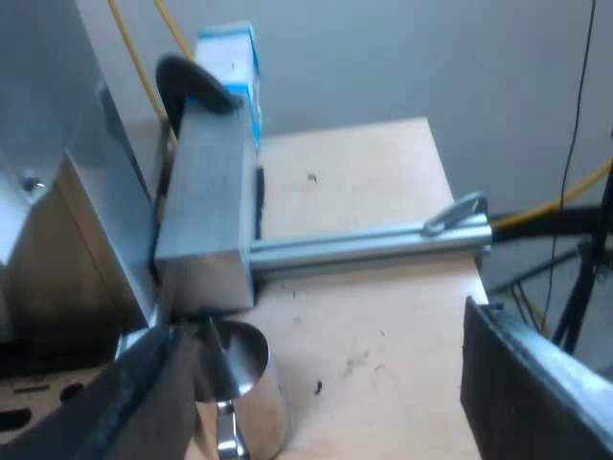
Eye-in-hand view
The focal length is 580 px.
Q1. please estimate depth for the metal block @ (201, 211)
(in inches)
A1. 22.6 inches.

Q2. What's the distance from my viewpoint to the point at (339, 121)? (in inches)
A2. 55.8 inches.

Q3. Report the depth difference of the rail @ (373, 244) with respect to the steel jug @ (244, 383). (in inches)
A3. 7.0 inches.

